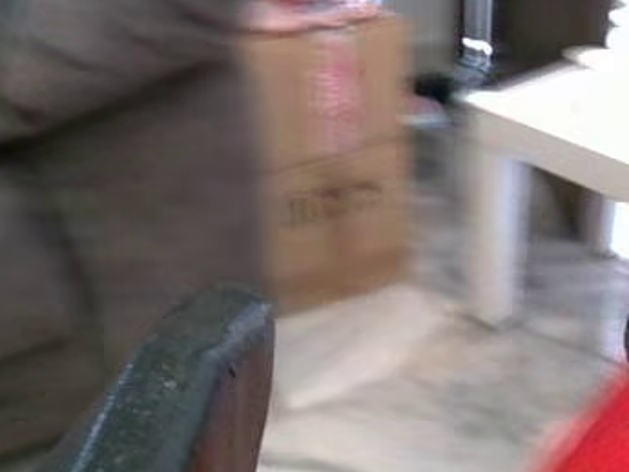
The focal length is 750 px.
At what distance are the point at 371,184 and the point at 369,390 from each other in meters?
0.285

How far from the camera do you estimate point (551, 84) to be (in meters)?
0.901

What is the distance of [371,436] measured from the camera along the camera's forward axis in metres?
0.867

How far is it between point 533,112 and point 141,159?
433mm

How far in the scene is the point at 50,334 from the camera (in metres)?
0.785

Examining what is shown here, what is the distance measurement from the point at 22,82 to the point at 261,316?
1.982ft

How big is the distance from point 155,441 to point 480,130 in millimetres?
855

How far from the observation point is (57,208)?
74.9cm

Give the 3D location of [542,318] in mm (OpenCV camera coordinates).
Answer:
(325, 118, 1022)

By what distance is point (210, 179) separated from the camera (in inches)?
30.99

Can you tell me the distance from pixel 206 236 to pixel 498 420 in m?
0.408

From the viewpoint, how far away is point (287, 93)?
0.925 metres

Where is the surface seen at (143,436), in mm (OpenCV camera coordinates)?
(-14, 17, 63)

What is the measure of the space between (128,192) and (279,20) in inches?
11.70

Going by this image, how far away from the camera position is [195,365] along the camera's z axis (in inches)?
2.85

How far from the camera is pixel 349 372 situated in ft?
3.145

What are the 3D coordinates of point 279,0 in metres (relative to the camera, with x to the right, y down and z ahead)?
(-0.042, -0.296, 0.961)

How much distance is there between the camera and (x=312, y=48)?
91.5cm
